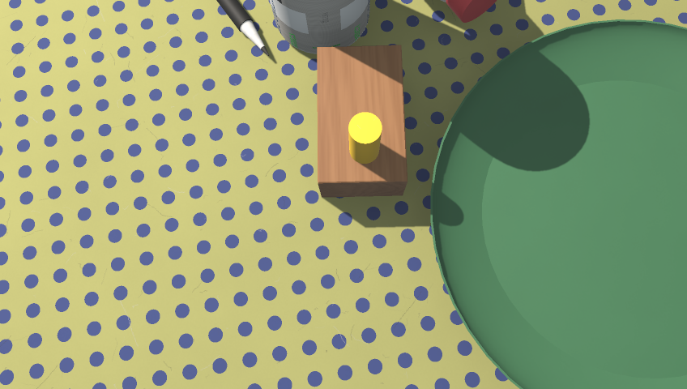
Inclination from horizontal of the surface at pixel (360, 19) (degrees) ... 90 degrees
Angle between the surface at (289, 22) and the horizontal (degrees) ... 90 degrees
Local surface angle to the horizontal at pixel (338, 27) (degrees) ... 90 degrees
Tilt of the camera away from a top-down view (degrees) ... 14 degrees
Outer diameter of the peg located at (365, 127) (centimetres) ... 1.4 cm
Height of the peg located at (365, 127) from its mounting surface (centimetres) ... 2.9 cm
